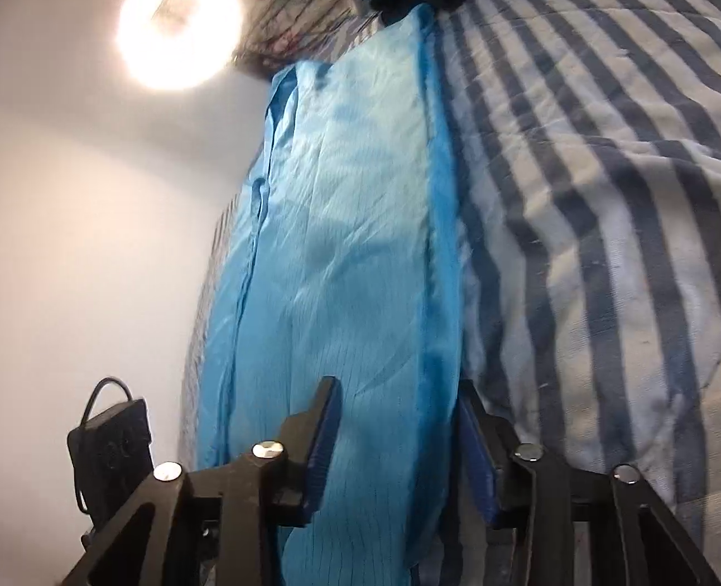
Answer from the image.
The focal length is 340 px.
the point at 160,284 depth value: 710 millimeters
the point at 521,508 depth value: 58 millimeters
the point at 278,509 depth value: 64 millimeters
